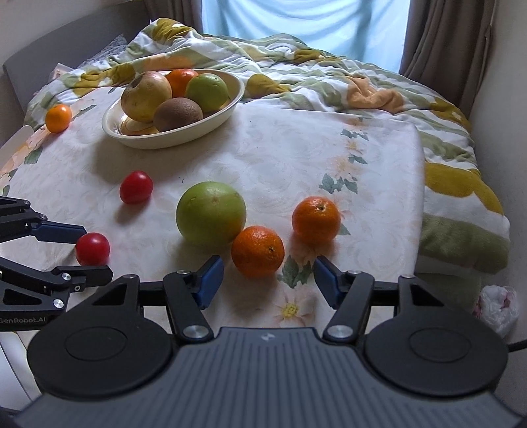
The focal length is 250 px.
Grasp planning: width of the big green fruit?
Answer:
Approx. 4.9 cm
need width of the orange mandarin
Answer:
Approx. 3.4 cm
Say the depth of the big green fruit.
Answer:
Approx. 15.2 cm
